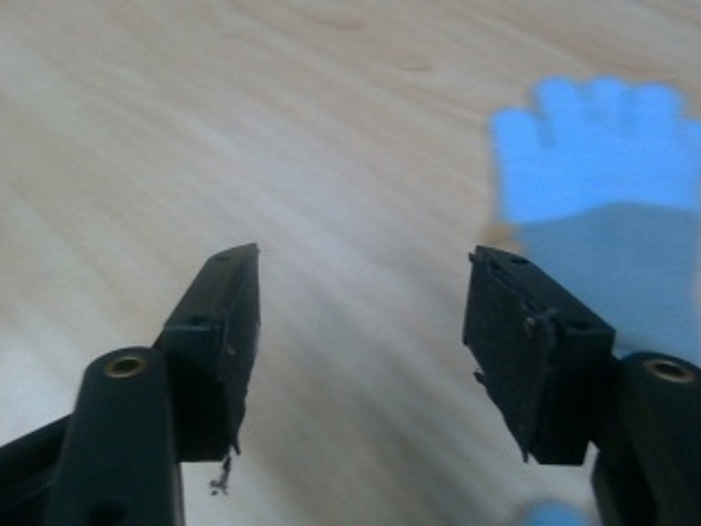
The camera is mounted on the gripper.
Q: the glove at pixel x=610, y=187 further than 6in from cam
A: Yep.
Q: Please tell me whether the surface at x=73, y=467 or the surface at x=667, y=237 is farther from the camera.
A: The surface at x=667, y=237.
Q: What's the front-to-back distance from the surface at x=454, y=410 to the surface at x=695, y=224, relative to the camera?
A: 1.0in.
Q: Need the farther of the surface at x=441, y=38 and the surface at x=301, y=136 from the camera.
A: The surface at x=441, y=38.
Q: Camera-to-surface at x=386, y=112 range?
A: 8.2in.
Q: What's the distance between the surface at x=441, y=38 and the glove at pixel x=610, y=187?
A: 4.3in.
